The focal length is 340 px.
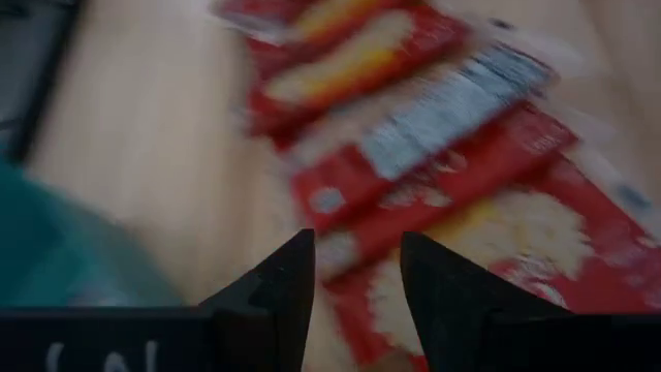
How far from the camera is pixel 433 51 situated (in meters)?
0.224

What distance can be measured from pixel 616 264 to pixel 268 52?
26.8 centimetres

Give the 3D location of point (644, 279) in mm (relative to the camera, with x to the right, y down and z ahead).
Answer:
(145, 42, 154)

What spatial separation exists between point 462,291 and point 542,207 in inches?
5.53

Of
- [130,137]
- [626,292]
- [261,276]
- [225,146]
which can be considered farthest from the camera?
[130,137]

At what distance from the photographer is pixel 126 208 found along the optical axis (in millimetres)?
288

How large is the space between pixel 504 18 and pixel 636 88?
9.7 cm

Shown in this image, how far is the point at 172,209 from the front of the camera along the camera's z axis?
0.892 ft

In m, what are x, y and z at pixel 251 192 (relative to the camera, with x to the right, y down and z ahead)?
(-0.062, 0.002, 0.254)

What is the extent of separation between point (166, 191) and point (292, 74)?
144 millimetres

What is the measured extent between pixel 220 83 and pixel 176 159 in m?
0.082

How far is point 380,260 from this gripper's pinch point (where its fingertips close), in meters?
0.086

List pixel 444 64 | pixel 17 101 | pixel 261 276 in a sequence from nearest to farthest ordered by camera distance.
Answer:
pixel 261 276 → pixel 444 64 → pixel 17 101

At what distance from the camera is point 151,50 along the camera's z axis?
36.8 cm

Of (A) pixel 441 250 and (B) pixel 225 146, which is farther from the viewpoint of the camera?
(B) pixel 225 146

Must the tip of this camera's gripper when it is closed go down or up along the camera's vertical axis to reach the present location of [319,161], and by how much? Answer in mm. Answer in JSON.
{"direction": "up", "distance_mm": 37}

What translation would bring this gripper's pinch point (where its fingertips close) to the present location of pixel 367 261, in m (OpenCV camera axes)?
(0.009, 0.022, 0.081)

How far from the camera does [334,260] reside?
18.8 centimetres

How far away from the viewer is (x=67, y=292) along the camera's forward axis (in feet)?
0.853

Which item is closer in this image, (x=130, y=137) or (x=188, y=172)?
(x=188, y=172)

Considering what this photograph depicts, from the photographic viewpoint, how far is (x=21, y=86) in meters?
0.389

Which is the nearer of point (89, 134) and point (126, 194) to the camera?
point (126, 194)

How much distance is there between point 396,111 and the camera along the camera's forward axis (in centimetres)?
20.9

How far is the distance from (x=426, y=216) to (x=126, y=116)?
1.034 ft

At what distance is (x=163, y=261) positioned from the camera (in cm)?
25.6

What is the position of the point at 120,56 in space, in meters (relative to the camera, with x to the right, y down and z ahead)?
(-0.247, -0.154, 0.384)

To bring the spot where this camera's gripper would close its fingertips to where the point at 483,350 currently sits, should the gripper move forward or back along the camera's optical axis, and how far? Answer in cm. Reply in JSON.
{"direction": "back", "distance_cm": 4.9}
